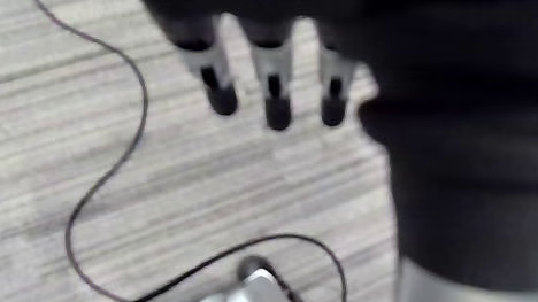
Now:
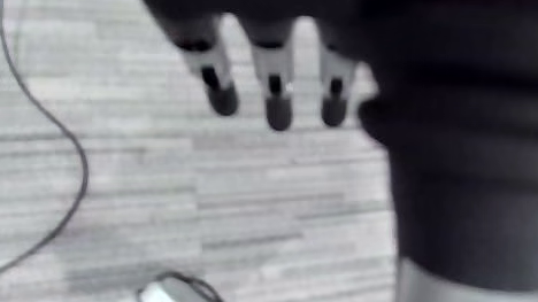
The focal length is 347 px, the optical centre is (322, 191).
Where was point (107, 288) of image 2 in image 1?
[189, 181]
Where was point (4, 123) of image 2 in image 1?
[43, 53]
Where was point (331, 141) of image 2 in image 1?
hidden
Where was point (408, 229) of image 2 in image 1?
on the gripper
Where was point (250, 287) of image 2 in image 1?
[319, 155]
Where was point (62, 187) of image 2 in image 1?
[118, 100]
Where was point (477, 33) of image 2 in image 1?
on the gripper
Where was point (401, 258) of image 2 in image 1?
on the gripper
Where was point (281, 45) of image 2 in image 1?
on the gripper
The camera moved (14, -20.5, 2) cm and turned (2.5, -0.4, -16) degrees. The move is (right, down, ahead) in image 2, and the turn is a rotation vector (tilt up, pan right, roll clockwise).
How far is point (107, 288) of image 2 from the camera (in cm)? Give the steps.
Same point in image 1: (189, 181)
Lens distortion: small
With the camera's turn undone = (189, 181) rotated by (-2.5, 0.4, 16) degrees = (198, 160)
Disparity in y = 160 − 288 = -128 px
Pixels from centre = 160 − 191 = -31 px
Depth = (focal length × move down − pixels from centre × move ahead) / disparity = (347 × (-20.5) − (-31) × 2) / (-128) = (-7113.5 − (-62)) / (-128) = -7051.5 / (-128) = 55.1 cm
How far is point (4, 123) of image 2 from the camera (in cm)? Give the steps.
Same point in image 1: (43, 53)
Lens distortion: small
With the camera's turn undone = (43, 53) rotated by (-2.5, 0.4, 16) degrees = (98, 2)
Disparity in y = 2 − 123 = -121 px
Pixels from centre = 2 − 191 = -189 px
Depth = (focal length × move down − pixels from centre × move ahead) / disparity = (347 × (-20.5) − (-189) × 2) / (-121) = (-7113.5 − (-378)) / (-121) = -6735.5 / (-121) = 55.7 cm
